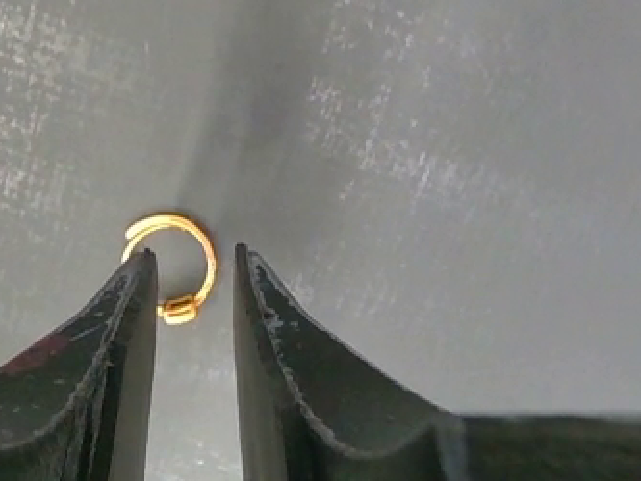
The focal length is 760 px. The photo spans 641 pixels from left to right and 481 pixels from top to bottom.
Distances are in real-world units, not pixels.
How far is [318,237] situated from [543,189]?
0.166 ft

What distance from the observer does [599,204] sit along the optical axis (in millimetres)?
177

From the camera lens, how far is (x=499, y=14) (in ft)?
0.517

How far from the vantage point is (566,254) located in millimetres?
181

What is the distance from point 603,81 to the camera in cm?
16.6

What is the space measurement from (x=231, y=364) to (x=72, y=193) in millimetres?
56

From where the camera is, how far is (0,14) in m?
0.145

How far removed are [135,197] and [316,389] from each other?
9.1 cm

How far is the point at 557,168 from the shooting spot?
0.172 meters

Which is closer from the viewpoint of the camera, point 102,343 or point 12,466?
point 12,466

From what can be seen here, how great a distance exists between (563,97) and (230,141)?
7.1cm

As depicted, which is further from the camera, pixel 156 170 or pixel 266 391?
pixel 156 170

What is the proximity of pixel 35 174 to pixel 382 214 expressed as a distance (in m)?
0.077

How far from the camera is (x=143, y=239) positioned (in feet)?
0.550

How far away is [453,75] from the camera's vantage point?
0.162m

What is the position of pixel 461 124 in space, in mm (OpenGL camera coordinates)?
(30, 25, -166)

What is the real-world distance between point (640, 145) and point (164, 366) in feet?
0.387

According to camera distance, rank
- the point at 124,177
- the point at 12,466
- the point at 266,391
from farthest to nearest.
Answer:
the point at 124,177, the point at 266,391, the point at 12,466

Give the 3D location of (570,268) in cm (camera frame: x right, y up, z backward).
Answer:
(5.6, -0.6, -18.2)

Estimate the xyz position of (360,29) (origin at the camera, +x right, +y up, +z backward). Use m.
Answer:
(0.008, 0.044, -0.156)

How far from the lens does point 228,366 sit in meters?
0.183

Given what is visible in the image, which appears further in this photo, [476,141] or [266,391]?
[476,141]

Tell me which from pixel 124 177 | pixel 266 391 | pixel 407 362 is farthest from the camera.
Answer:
pixel 407 362
